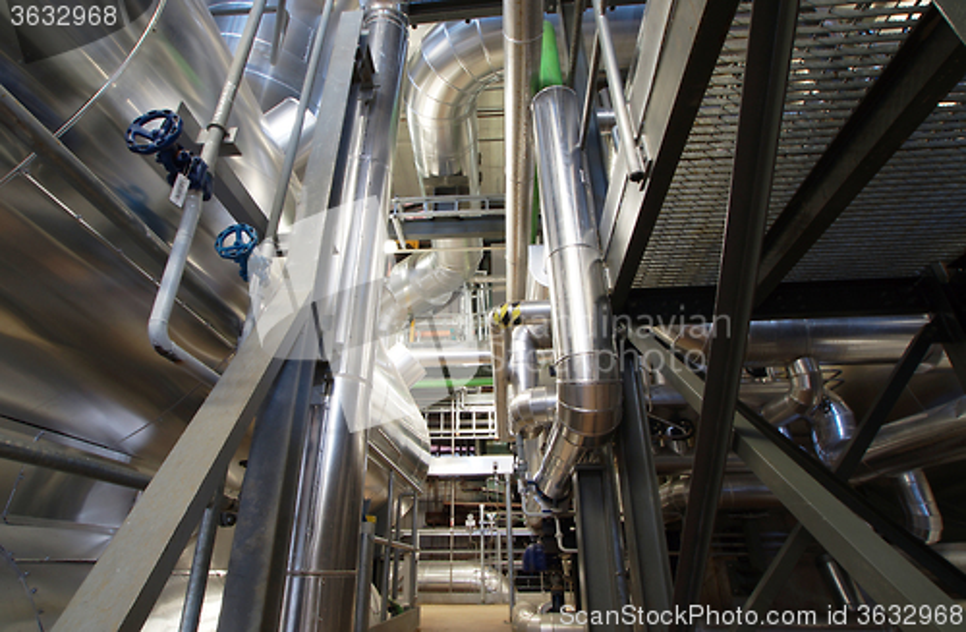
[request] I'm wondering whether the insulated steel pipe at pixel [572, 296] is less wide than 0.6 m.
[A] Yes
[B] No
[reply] [A] Yes
